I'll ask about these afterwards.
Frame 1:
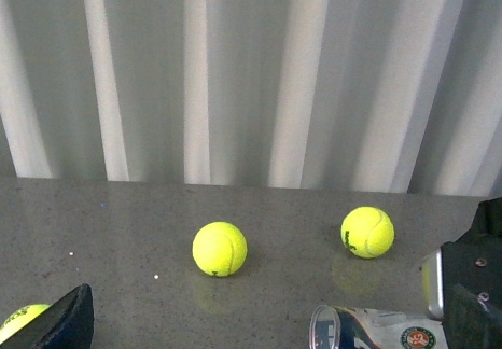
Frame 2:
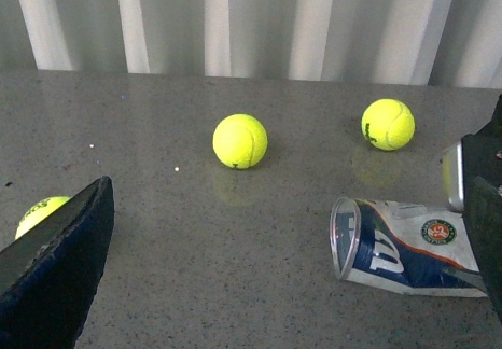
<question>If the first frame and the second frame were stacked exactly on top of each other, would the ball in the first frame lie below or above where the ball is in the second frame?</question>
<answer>Below.</answer>
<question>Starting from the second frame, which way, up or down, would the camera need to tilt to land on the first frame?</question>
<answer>Up.</answer>
